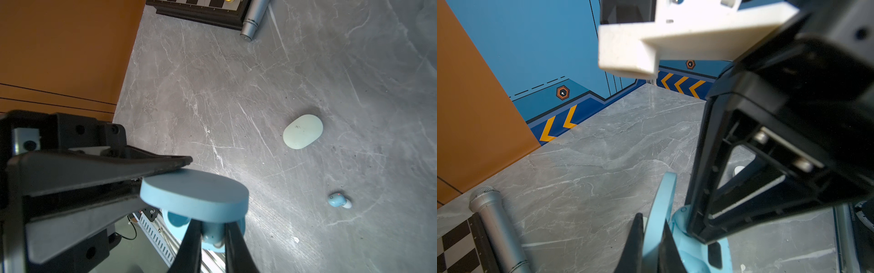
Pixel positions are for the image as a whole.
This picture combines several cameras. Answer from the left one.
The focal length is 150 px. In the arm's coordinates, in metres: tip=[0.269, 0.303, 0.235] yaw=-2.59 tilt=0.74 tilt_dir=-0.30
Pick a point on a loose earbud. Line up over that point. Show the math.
Loose earbud: at (337, 200)
Where the gripper would land: (273, 168)
Error right in the image ≈ 0.090 m
Error up in the image ≈ -0.035 m
Image right, in the arm's axes = (cos(yaw), sin(yaw)) = (cos(-2.59), sin(-2.59)) = (-0.852, -0.524)
Image up, in the arm's axes = (-sin(yaw), cos(yaw)) = (0.524, -0.852)
Move = error right × image right + error up × image up = 0.090 × (-0.852, -0.524) + (-0.035) × (0.524, -0.852) = (-0.095, -0.017) m
Goal = tip + move = (0.269, 0.303) + (-0.095, -0.017) = (0.174, 0.286) m
Length of the move = √((-0.095)² + (-0.017)²) = 0.097 m
Lined up before moving (within 0.02 m)? 0.097 ≥ 0.02, so no
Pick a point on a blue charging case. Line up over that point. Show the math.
Blue charging case: at (193, 196)
Where the gripper would land: (273, 168)
Error right in the image ≈ 0.008 m (as if seen from straight overhead; perspective puts the point's pixel left of the landing spot)
Error up in the image ≈ 0.022 m (as if seen from straight overhead; perspective puts the point's pixel below the landing spot)
Image right, in the arm's axes = (cos(yaw), sin(yaw)) = (cos(-2.59), sin(-2.59)) = (-0.852, -0.524)
Image up, in the arm's axes = (-sin(yaw), cos(yaw)) = (0.524, -0.852)
Move = error right × image right + error up × image up = 0.008 × (-0.852, -0.524) + 0.022 × (0.524, -0.852) = (0.005, -0.023) m
Goal = tip + move = (0.269, 0.303) + (0.005, -0.023) = (0.274, 0.280) m
Length of the move = √(0.005² + (-0.023)²) = 0.024 m
Lined up before moving (within 0.02 m)? 0.024 ≥ 0.02, so no
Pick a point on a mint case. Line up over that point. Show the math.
Mint case: at (303, 131)
Where the gripper would land: (273, 168)
Error right in the image ≈ 0.050 m
Error up in the image ≈ 0.060 m
Image right, in the arm's axes = (cos(yaw), sin(yaw)) = (cos(-2.59), sin(-2.59)) = (-0.852, -0.524)
Image up, in the arm's axes = (-sin(yaw), cos(yaw)) = (0.524, -0.852)
Move = error right × image right + error up × image up = 0.050 × (-0.852, -0.524) + 0.060 × (0.524, -0.852) = (-0.011, -0.077) m
Goal = tip + move = (0.269, 0.303) + (-0.011, -0.077) = (0.258, 0.226) m
Length of the move = √((-0.011)² + (-0.077)²) = 0.078 m
Lined up before moving (within 0.02 m)? 0.078 ≥ 0.02, so no
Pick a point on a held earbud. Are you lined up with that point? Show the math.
Held earbud: at (212, 236)
Where the gripper would land: (273, 168)
Error right in the image ≈ 0.008 m (as if seen from straight overhead; perspective puts the point's pixel left of the landing spot)
Error up in the image ≈ -0.001 m
Image right, in the arm's axes = (cos(yaw), sin(yaw)) = (cos(-2.59), sin(-2.59)) = (-0.852, -0.524)
Image up, in the arm's axes = (-sin(yaw), cos(yaw)) = (0.524, -0.852)
Move = error right × image right + error up × image up = 0.008 × (-0.852, -0.524) + (-0.001) × (0.524, -0.852) = (-0.007, -0.003) m
Goal = tip + move = (0.269, 0.303) + (-0.007, -0.003) = (0.262, 0.300) m
Length of the move = √((-0.007)² + (-0.003)²) = 0.008 m
Lined up (within 0.02 m)? 0.008 < 0.02, so yes
